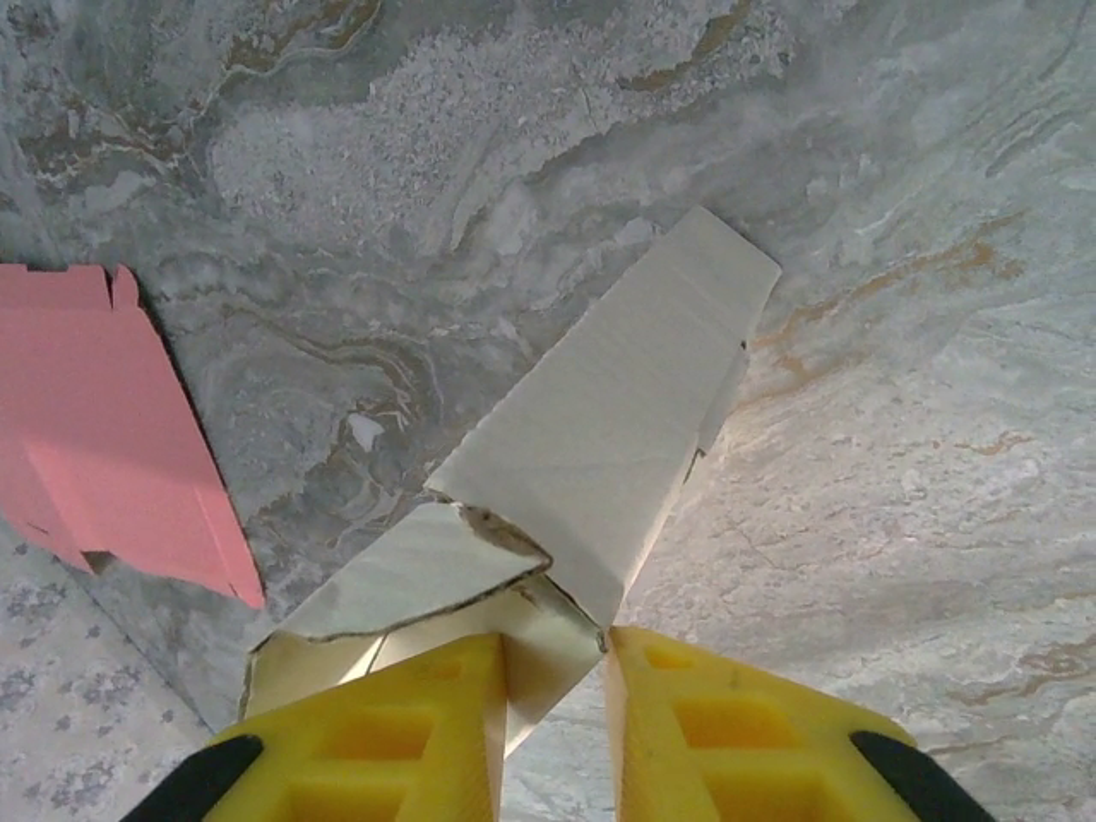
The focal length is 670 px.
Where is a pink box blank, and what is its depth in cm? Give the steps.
Pixel: (108, 470)
Endpoints: (15, 265), (142, 570)
Span in the image = sqrt((142 - 15)^2 + (570 - 265)^2) = 330 px
Physical span ≈ 22.7 cm
Depth = focal length * physical span / span in the image = 670 * 22.7 / 330 = 46.1 cm
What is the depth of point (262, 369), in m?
0.324
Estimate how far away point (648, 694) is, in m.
0.072
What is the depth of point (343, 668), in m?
0.093
